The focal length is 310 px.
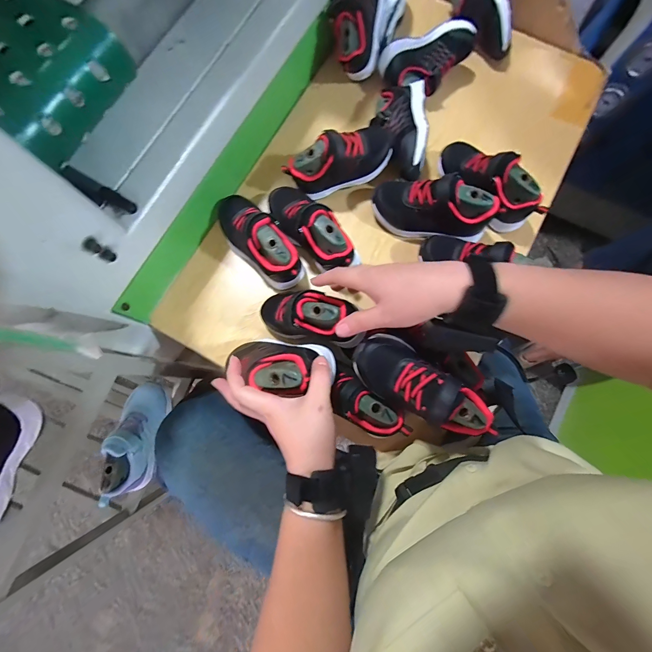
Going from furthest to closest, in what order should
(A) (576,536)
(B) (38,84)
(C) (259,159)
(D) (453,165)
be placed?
(C) (259,159) > (D) (453,165) > (B) (38,84) > (A) (576,536)

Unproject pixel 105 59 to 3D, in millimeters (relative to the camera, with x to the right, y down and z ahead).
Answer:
(-209, -253, 292)

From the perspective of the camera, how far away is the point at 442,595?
0.184 m

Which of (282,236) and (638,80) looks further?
(638,80)

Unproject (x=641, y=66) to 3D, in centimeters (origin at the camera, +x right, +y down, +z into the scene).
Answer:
(75.6, -62.2, 73.9)

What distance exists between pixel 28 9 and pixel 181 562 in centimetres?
138.2

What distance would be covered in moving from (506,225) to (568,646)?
1.612 feet

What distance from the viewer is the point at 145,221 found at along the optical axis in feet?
1.225

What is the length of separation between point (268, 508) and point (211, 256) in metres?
0.377

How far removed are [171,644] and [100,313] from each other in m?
1.291

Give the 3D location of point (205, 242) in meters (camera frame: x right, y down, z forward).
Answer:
(-0.198, -0.138, 0.507)

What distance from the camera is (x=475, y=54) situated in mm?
556

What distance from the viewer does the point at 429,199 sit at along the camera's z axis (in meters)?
0.444

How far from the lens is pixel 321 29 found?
1.673 feet

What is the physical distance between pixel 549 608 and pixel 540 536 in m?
0.035

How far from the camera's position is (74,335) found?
14.20 inches

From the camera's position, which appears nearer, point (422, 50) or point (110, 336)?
point (110, 336)

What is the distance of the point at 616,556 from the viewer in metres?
0.166

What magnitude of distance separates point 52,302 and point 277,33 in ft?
1.519

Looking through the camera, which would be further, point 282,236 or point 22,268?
point 282,236

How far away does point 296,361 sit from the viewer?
35.8 cm

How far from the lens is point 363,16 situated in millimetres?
479

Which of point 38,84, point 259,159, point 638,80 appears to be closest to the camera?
point 38,84
